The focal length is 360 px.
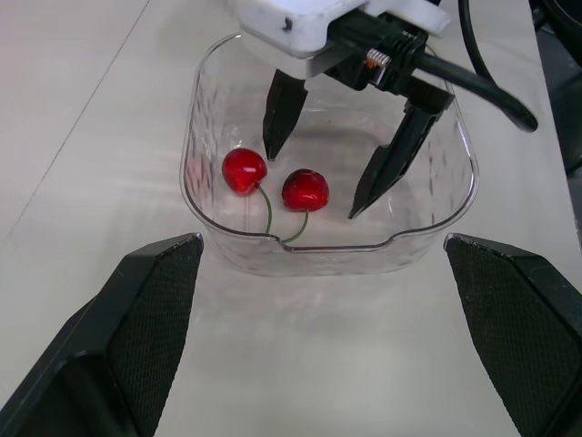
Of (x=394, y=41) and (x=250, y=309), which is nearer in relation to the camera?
(x=394, y=41)

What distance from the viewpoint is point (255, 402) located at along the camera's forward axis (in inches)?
7.59

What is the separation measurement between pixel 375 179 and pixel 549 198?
0.15 meters

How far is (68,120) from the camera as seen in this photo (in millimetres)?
295

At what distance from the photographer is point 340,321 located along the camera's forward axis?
21.6 cm

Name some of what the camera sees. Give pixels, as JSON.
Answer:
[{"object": "clear bowl", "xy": [320, 254]}]

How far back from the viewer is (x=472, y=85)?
0.12 meters

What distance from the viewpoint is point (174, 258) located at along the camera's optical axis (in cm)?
7.9

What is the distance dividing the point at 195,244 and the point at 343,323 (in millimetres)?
146

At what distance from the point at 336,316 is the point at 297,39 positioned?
15.7cm

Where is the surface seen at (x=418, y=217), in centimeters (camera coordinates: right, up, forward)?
(8.7, 0.0, 25.0)

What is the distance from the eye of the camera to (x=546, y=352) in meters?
0.06

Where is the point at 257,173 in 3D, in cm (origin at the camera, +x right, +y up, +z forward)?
(-2.5, 3.0, 24.5)

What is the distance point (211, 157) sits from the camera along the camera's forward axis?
0.26 meters

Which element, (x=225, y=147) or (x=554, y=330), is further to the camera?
(x=225, y=147)

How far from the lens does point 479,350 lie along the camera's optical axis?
85 mm

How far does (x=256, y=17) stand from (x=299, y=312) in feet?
0.53

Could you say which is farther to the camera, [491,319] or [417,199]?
[417,199]
